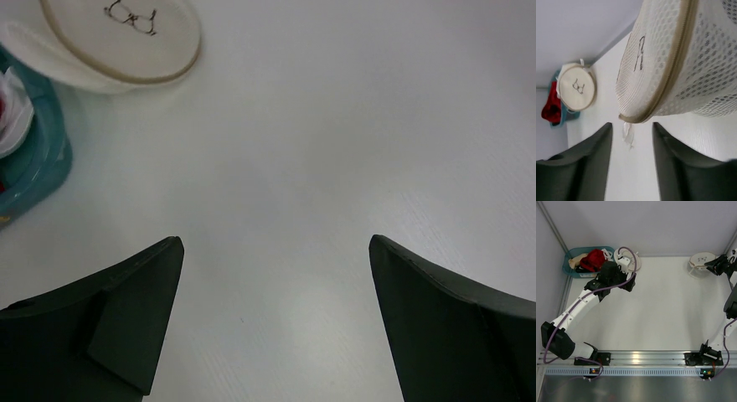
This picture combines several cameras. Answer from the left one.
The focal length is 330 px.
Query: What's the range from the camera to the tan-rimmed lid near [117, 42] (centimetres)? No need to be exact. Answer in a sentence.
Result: The depth of the tan-rimmed lid near [117, 42] is 35cm.
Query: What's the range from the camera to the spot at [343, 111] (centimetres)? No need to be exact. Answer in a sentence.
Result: The depth of the spot at [343, 111] is 39cm.
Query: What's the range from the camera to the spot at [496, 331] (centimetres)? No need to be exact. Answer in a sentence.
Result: The depth of the spot at [496, 331] is 6cm.
